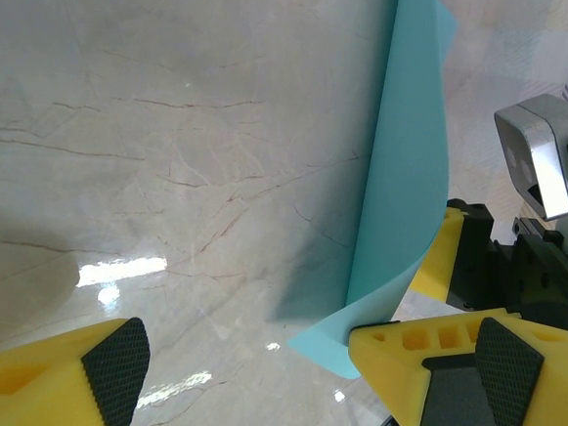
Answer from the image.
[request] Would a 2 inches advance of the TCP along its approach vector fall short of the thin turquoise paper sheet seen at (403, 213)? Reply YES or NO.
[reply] YES
